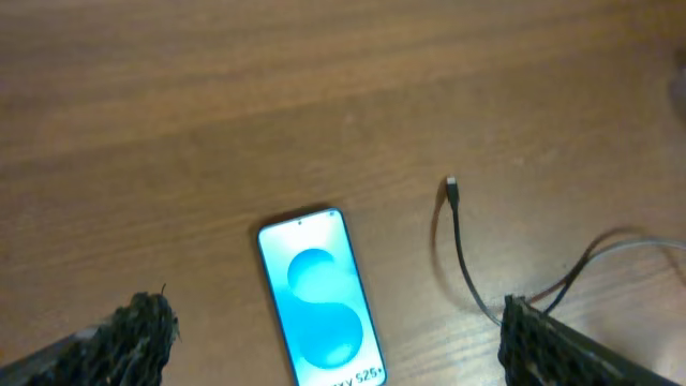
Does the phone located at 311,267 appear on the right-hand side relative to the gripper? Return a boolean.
False
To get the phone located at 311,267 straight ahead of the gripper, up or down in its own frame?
Shift down.
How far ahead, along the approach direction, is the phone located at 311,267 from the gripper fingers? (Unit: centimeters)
16.7 cm or so.
